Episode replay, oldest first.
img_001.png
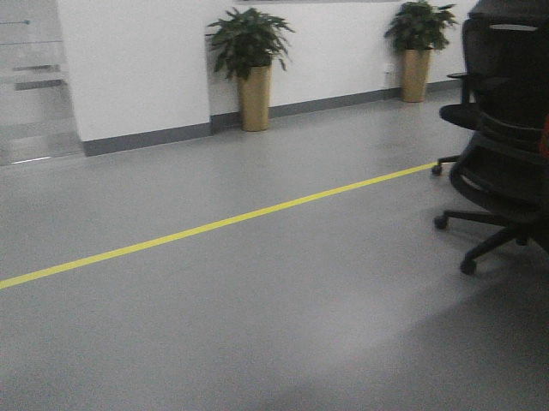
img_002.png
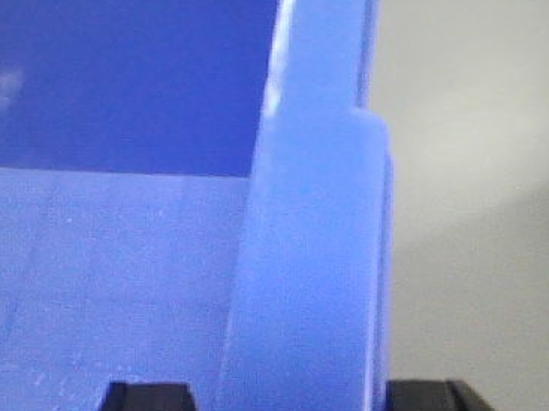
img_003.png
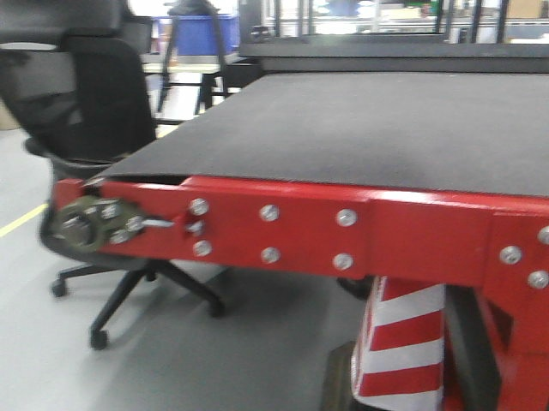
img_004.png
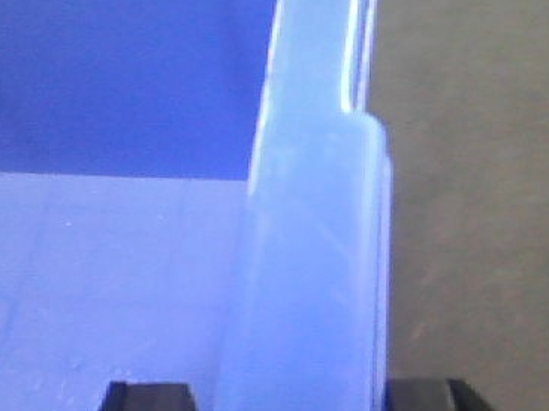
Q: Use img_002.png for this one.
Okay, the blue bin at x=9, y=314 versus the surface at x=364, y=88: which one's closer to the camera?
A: surface at x=364, y=88
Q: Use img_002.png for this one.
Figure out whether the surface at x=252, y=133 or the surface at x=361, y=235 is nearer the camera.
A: surface at x=361, y=235
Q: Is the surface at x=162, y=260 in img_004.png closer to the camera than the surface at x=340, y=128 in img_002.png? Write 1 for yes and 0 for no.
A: 0
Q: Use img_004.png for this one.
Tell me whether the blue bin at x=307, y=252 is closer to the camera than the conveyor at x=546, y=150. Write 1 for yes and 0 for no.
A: 1
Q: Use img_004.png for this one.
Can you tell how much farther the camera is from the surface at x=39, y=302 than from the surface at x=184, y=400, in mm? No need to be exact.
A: 199
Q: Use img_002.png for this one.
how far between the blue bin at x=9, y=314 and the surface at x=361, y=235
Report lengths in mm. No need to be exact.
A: 237
